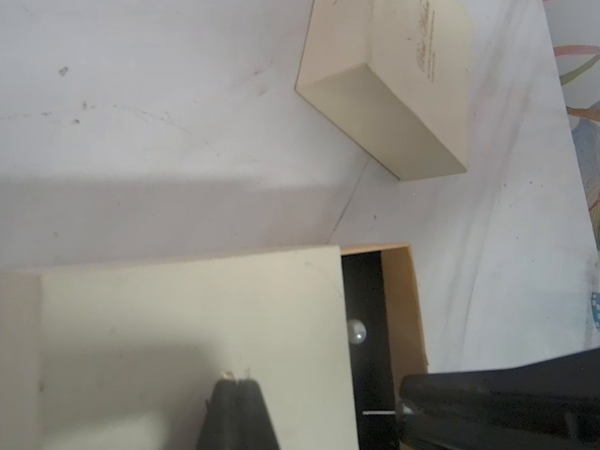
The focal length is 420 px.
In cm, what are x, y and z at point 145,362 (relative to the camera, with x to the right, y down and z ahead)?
(-3.0, 2.5, 8.1)

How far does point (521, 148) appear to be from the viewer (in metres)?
0.405

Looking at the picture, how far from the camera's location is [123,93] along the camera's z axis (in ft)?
0.391

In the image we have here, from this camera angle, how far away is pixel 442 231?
10.76 inches

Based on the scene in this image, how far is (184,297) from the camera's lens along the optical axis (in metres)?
0.088

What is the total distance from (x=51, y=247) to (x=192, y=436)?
57 millimetres

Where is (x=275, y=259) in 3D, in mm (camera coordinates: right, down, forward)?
(-7, 8, 110)

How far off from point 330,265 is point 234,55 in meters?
0.084

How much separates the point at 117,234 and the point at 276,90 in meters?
0.089

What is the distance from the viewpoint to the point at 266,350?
0.341 feet

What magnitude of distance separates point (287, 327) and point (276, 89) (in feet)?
0.323

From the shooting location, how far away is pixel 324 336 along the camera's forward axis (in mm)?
121

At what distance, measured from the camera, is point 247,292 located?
10.1cm

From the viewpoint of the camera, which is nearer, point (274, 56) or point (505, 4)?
point (274, 56)

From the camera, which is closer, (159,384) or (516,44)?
(159,384)

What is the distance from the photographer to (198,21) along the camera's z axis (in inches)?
5.61

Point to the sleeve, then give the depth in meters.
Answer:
(195, 316), 0.090 meters

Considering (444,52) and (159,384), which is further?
(444,52)
